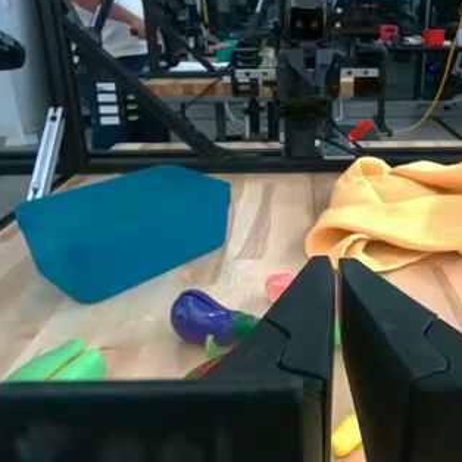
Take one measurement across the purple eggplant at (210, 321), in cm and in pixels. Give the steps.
True size ≈ 3.2 cm
Edge pixels: (200, 344), (219, 304)
Size in the image = √((219 - 200)² + (344 - 304)²) = 44 px
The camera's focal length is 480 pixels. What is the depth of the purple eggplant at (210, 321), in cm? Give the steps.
Depth = focal length × true size / size in the image = 480 × 3.2 / 44 = 34.9 cm
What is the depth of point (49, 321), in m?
0.40
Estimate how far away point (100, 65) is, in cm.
69.8
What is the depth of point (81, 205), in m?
0.49
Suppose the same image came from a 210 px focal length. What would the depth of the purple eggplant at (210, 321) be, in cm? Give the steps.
Depth = focal length × true size / size in the image = 210 × 3.2 / 44 = 15.3 cm
